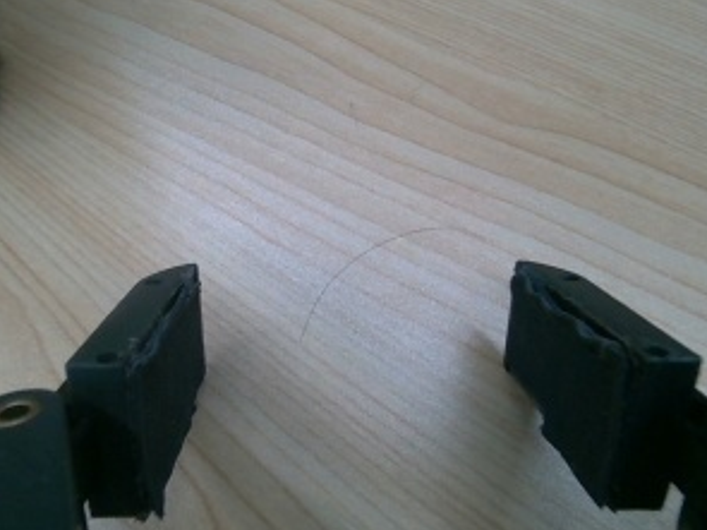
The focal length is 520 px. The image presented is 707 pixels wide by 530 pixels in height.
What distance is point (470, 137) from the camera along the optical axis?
14.5 centimetres

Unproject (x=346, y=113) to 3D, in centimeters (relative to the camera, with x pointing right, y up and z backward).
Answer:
(-0.2, 4.2, -14.6)

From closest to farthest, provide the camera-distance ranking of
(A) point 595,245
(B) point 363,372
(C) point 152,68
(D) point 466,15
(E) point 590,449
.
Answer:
(E) point 590,449 → (B) point 363,372 → (A) point 595,245 → (C) point 152,68 → (D) point 466,15

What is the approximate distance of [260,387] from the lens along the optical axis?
0.105 meters

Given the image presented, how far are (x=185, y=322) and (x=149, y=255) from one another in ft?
0.151

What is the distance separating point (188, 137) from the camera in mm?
138

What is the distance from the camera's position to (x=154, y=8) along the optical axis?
166 mm

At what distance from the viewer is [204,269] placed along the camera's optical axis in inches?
4.65

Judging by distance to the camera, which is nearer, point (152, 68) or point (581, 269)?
point (581, 269)

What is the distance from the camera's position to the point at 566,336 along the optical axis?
76 millimetres

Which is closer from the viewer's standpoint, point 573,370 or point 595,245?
point 573,370

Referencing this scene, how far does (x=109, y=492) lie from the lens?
0.062 metres

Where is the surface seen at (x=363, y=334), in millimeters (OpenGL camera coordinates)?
(2, -15, -113)

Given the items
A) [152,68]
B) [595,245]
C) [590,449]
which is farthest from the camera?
[152,68]

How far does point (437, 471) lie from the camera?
10.0 cm

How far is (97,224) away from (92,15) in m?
0.085

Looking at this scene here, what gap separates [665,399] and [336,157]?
0.095 meters

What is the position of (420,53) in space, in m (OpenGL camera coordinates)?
(0.020, 0.065, -0.161)

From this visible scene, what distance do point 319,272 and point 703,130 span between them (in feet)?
0.380

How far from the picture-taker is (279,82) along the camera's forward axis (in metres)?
0.151

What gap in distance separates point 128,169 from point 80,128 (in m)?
0.021

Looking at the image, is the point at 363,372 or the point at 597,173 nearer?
the point at 363,372

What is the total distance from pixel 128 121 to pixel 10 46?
5.3cm
